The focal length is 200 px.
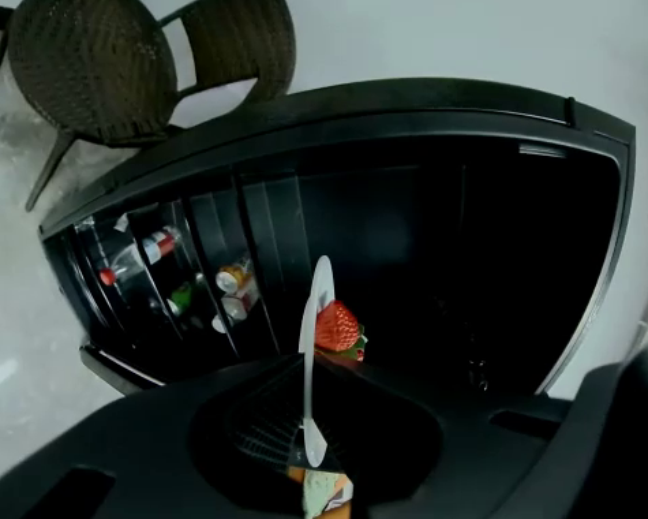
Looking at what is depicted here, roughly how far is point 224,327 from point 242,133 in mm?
241

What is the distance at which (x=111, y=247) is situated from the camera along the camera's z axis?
334mm

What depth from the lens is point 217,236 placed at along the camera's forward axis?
469mm

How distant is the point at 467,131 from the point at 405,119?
0.038 metres

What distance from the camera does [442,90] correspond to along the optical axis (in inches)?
3.50

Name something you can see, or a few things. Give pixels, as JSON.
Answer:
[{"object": "plate", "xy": [313, 316]}]

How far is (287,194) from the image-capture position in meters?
0.390

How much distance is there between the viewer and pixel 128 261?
34.7 centimetres

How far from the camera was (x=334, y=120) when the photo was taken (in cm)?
10.5

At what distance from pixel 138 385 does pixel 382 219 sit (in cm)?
62.1

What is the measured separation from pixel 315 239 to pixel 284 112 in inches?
13.89

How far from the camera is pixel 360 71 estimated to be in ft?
1.720

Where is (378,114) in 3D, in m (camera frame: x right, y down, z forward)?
(0.032, -0.081, 0.100)

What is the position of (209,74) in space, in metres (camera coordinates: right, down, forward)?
(-0.276, -0.467, 0.361)

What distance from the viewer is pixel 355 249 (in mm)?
455

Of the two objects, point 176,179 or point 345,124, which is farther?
point 176,179

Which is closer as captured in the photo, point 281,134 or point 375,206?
point 281,134

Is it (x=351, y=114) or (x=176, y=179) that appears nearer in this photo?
(x=351, y=114)
